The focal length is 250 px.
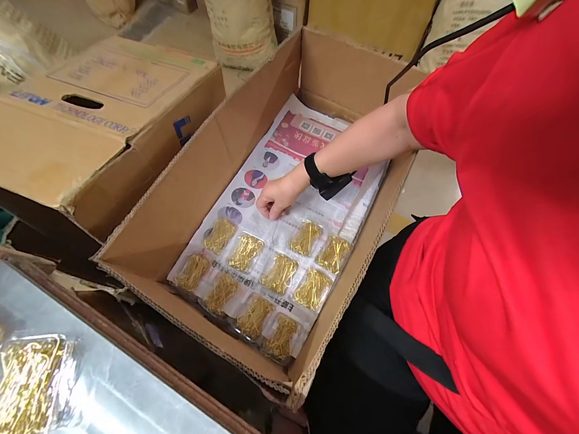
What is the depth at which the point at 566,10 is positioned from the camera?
0.143 metres

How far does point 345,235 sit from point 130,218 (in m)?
0.399

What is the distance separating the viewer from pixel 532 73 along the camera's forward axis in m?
0.160

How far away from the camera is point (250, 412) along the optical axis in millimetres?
341

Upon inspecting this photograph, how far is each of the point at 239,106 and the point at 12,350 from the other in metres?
0.457

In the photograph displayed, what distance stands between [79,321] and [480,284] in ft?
1.198

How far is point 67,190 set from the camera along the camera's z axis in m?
0.376

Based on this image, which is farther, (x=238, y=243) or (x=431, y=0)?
(x=431, y=0)

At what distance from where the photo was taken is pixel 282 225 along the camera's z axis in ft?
1.826

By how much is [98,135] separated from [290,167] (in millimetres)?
386

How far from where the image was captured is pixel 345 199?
57.5 centimetres

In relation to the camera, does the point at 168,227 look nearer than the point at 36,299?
No

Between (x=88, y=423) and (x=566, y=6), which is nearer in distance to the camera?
(x=566, y=6)

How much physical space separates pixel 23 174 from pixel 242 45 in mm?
1380

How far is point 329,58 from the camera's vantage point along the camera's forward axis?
0.563m

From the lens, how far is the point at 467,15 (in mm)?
1063

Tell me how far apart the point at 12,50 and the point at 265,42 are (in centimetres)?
112.0

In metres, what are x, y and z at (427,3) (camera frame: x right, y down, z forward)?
(0.590, -0.912, 1.052)

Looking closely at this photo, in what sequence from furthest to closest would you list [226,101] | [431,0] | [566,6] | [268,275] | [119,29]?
1. [119,29]
2. [431,0]
3. [268,275]
4. [226,101]
5. [566,6]

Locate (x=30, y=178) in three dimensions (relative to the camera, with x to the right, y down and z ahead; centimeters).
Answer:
(-39.9, -6.0, 37.8)

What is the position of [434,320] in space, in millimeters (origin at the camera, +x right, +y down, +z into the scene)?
(176, 126, 300)

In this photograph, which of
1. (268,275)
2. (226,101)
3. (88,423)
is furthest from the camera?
(268,275)

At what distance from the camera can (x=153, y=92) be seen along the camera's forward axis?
0.507 m
